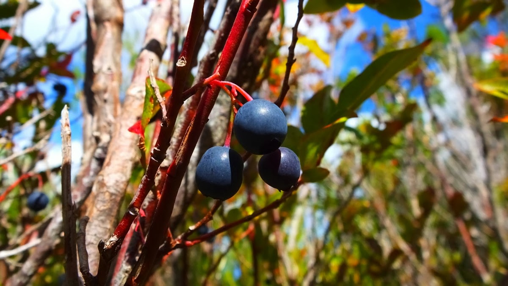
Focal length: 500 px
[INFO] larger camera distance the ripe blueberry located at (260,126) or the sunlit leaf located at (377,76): The sunlit leaf.
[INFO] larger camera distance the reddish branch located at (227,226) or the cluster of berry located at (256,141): The reddish branch.
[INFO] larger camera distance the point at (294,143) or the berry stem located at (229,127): The point at (294,143).
